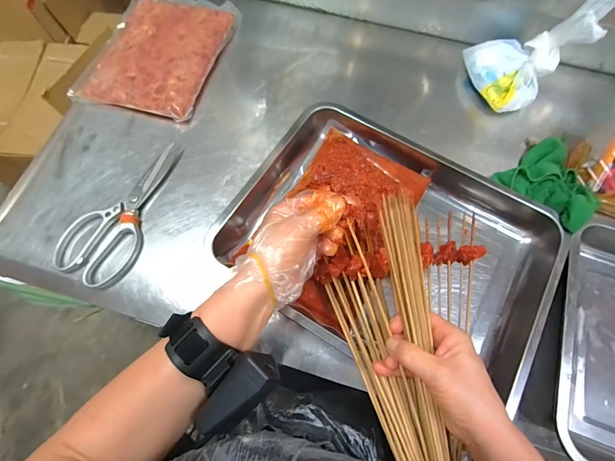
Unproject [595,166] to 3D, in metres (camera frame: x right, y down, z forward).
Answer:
(0.401, -0.088, 0.417)

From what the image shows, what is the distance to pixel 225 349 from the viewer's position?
0.267 meters

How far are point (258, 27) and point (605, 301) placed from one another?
0.705 metres

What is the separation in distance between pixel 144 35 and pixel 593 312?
799mm

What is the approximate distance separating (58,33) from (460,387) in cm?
169.4

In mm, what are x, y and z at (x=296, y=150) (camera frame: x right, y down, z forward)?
(-15, -120, 476)

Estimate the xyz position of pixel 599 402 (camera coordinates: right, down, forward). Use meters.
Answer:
(0.349, 0.205, 0.358)

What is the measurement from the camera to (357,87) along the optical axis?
0.525 meters

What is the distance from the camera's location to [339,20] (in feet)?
1.966

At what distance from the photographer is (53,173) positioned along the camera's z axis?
0.492 metres

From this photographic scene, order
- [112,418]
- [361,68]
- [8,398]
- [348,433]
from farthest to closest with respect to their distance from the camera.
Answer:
[8,398], [361,68], [348,433], [112,418]

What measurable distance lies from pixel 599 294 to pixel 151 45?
30.43 inches

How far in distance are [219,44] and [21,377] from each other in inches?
47.70

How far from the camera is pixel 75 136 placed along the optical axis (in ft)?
1.695

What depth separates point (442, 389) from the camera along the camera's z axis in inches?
9.85

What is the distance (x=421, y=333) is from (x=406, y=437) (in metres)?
0.105

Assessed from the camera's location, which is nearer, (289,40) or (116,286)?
(116,286)

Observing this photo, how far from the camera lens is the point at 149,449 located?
0.244 metres

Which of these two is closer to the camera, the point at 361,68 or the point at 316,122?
the point at 316,122

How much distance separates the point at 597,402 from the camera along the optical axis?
35.8 cm

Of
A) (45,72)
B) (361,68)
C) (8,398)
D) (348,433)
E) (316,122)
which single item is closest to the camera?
(348,433)

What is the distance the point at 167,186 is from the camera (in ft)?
1.572

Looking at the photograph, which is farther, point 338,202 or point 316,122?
point 316,122
